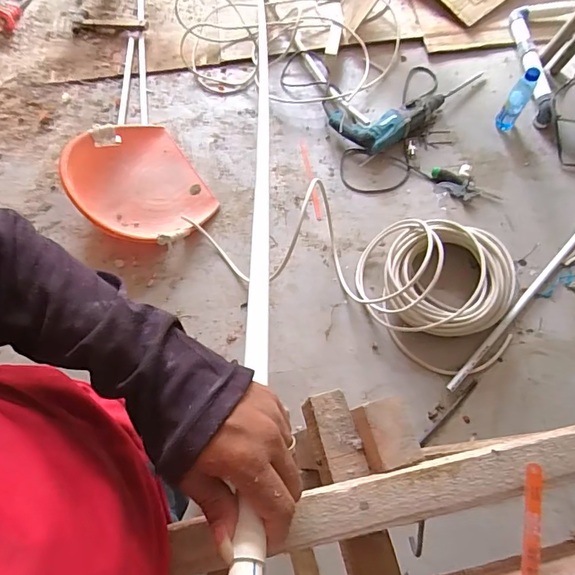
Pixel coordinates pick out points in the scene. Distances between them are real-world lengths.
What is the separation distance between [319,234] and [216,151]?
18.74 inches

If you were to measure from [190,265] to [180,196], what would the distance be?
0.25 m

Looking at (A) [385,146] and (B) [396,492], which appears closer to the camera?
(B) [396,492]

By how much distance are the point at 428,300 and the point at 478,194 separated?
1.545 feet

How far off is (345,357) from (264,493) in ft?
3.34

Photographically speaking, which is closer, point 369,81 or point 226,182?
point 226,182

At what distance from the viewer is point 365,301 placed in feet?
4.01

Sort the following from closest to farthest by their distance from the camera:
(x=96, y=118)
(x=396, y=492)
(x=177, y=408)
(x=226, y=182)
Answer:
(x=177, y=408), (x=396, y=492), (x=226, y=182), (x=96, y=118)

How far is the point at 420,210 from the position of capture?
1.47 meters

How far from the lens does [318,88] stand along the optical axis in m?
1.61

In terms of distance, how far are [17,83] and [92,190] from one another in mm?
672

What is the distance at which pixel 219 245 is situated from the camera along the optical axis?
1.39m

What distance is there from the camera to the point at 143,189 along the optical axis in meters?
1.45

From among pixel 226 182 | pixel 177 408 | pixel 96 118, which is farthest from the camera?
pixel 96 118

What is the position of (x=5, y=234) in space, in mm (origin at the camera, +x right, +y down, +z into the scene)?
(-187, -35, 297)

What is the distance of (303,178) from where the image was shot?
149.0cm

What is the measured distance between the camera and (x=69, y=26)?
5.986 ft

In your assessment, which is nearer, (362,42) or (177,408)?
(177,408)

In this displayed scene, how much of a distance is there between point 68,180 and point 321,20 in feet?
3.64

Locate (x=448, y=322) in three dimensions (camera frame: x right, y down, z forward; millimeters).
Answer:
(421, 91, 1174)

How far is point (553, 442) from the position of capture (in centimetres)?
37.8

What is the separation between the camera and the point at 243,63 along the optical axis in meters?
1.66

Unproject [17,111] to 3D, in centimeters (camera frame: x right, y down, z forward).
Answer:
(-98.7, -64.2, 164.3)
